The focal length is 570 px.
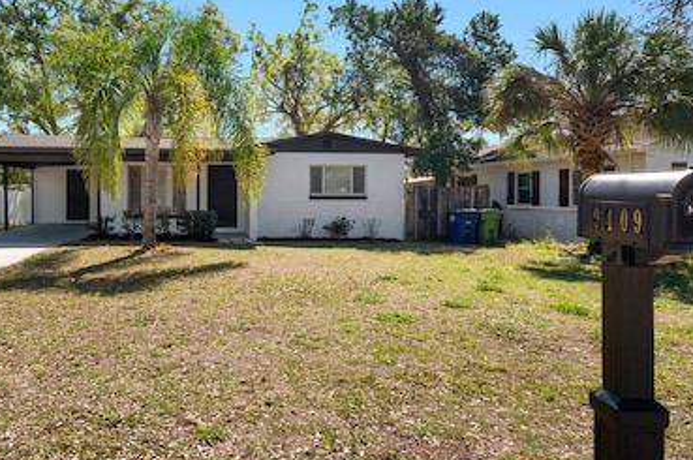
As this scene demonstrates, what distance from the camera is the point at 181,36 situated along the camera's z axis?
10876mm

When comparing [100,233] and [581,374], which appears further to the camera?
[100,233]

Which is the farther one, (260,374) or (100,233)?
(100,233)

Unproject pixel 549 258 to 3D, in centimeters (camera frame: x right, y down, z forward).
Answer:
(454, 59, 1431)

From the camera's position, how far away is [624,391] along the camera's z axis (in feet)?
8.95

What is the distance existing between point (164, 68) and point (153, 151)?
5.87 feet

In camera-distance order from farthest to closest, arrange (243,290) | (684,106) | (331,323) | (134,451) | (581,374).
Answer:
(684,106), (243,290), (331,323), (581,374), (134,451)

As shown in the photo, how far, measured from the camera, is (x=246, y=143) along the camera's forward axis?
39.5 feet

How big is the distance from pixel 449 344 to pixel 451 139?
1787 cm

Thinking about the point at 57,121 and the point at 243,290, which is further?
the point at 57,121

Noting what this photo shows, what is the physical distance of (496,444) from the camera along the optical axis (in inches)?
151

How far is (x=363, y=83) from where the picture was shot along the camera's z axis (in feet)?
99.3

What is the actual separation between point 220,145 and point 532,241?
35.5 ft

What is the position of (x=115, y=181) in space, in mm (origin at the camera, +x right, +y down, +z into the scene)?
(-4664, -980, 10914)

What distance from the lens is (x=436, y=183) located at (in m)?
23.3

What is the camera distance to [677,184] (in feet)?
7.98

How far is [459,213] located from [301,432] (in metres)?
14.9

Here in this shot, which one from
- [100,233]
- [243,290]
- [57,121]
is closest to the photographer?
[243,290]

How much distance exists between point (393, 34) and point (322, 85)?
529 cm

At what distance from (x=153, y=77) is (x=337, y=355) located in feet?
26.6

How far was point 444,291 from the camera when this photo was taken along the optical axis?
912 centimetres

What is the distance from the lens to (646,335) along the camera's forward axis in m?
2.69

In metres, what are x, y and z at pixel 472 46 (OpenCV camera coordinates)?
(5.50, -8.35, 26.58)
